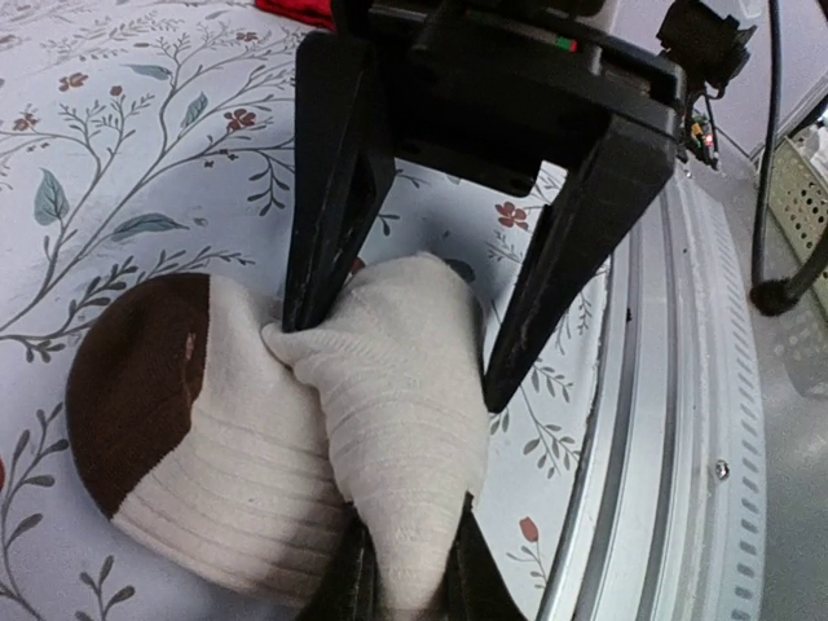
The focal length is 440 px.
State the lateral offset of the cream sock at (392,362) with respect to the gripper tips. I need it in cm. Answer in a sentence.
Answer: I'd say 0.4 cm to the left.
Distance the end effector must still advance to draw even with the cream sock at (392,362)? I need it in cm. Tell me briefly.
Answer: Roughly 2.0 cm.
How far up or down in the gripper frame must the TCP shift to be aligned with the cream sock at (392,362)? I need it in cm. Tell me briefly.
Answer: About 3.4 cm up.
